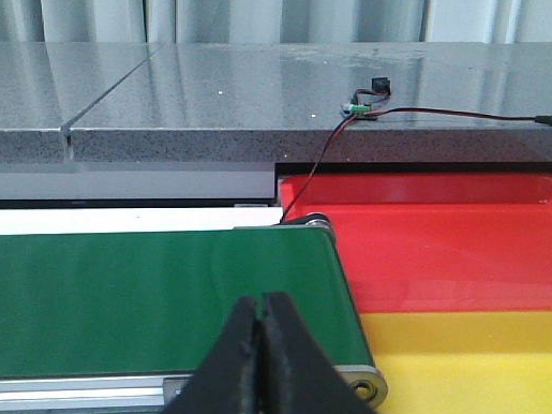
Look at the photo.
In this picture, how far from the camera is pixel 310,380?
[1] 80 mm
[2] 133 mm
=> [1] 80 mm
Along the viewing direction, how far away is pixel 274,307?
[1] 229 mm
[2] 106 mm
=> [2] 106 mm
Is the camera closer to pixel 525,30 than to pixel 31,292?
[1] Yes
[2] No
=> [2] No
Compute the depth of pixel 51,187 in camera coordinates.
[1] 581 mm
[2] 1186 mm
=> [1] 581 mm
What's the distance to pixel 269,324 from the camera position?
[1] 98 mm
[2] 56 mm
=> [1] 98 mm
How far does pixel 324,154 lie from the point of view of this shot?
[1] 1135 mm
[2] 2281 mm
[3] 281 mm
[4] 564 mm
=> [4] 564 mm
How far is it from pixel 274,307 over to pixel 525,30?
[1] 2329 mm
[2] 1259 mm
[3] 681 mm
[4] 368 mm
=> [2] 1259 mm
